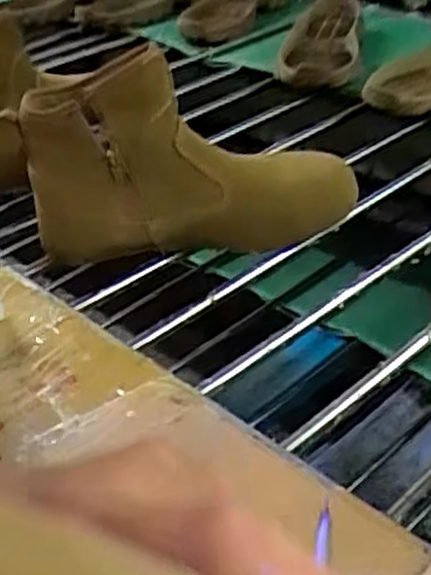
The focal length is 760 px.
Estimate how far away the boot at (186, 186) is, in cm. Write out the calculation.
Edge pixels: (33, 197), (354, 172)
True size ~ 24.4 cm
Size in pixels = sqrt((354 - 33)**2 + (197 - 172)**2) = 322 px
Depth = focal length * true size / size in pixels = 760 * 24.4 / 322 = 57.6 cm
